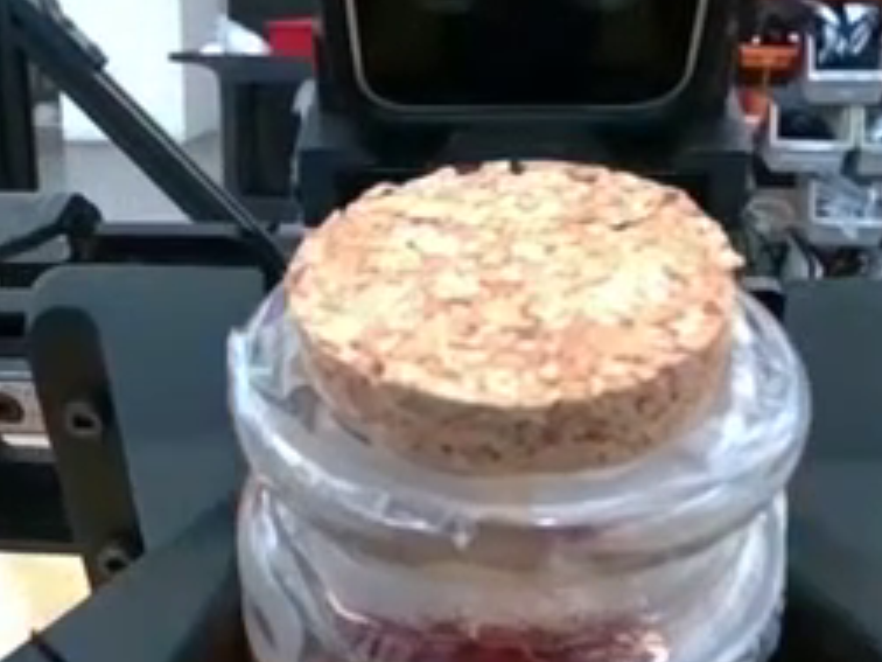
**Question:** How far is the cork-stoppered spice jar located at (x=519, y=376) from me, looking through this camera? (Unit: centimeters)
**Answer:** 7.0cm

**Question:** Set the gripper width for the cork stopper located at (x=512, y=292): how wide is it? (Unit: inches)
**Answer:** 1.1in

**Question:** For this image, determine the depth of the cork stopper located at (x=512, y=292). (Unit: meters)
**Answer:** 0.077m

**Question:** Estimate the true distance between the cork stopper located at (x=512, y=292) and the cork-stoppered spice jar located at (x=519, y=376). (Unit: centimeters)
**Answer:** 0.9cm

